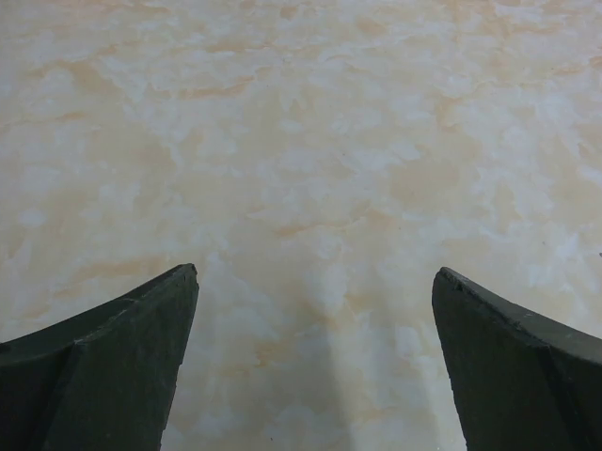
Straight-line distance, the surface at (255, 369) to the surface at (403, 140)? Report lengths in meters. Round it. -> 0.18
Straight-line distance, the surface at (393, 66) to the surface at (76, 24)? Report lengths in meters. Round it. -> 0.27
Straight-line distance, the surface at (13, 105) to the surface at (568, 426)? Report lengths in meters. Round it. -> 0.36
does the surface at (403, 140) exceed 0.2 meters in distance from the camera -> Yes
